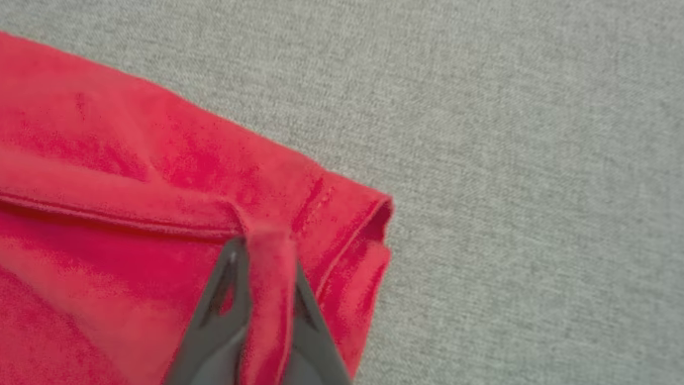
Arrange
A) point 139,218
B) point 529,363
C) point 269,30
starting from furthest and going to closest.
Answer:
point 269,30, point 529,363, point 139,218

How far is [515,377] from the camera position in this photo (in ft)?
0.477

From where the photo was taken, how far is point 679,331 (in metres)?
0.161

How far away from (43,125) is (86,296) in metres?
0.054

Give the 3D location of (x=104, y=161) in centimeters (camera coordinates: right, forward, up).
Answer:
(-6.8, 13.1, 0.9)

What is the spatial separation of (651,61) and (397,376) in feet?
0.496

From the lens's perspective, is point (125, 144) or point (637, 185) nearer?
point (125, 144)

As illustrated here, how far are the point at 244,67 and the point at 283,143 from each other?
31mm

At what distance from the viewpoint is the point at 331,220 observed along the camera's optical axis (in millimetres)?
135

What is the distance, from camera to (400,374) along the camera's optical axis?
13.9cm

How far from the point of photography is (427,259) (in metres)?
0.152

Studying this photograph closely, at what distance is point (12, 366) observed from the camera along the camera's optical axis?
0.115m

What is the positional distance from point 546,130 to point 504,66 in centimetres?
2.7

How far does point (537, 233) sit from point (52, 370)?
0.147 m

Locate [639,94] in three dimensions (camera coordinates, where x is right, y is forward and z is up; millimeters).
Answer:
(102, 194, 34)

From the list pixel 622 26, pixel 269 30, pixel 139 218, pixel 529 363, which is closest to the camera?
pixel 139 218

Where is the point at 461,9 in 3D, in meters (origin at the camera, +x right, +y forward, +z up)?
(0.043, 0.193, 0.067)

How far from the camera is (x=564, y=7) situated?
205mm

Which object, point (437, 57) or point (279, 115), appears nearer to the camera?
point (279, 115)

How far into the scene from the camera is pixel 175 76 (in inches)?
6.21

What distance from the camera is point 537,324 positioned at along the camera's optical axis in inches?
5.98
